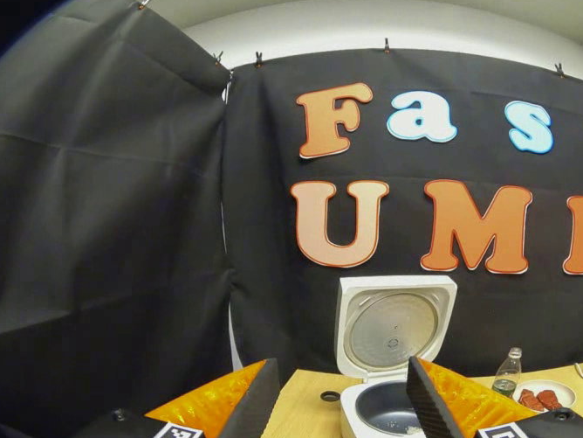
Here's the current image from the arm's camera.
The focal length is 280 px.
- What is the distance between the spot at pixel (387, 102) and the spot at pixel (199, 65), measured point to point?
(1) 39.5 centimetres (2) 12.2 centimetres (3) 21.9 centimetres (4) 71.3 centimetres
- 4
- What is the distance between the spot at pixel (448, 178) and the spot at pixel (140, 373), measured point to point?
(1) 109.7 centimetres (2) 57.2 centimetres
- 1
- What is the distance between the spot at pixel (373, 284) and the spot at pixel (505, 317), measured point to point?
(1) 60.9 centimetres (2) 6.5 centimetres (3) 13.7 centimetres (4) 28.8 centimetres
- 1
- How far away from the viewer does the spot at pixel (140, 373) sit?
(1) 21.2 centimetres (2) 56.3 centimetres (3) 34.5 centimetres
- 2
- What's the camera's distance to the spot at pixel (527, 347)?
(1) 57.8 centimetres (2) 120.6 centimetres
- 1
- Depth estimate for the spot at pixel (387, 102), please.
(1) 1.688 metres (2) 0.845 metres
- 2
